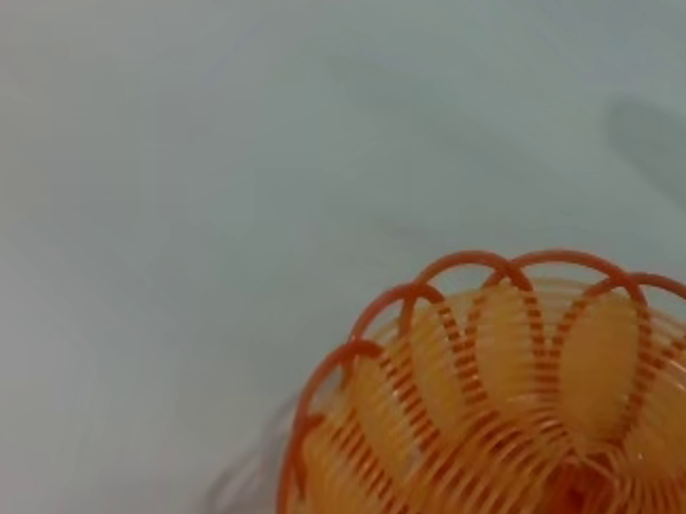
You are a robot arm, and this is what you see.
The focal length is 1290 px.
The z-distance from the camera to the spot at x=175, y=258 is 40 cm.
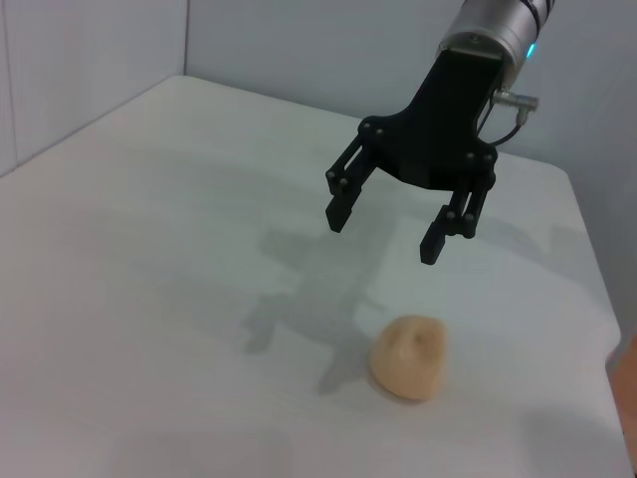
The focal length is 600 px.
The z-distance from the camera to the pastry at x=410, y=357 is 42 cm.
